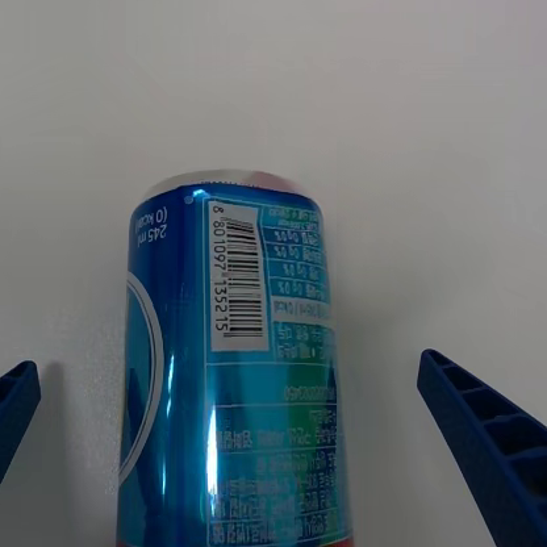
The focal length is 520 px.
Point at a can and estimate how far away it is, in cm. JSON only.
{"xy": [234, 485], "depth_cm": 9.7}
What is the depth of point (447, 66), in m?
0.200
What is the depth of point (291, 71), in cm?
19.3
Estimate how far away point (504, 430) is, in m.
0.106
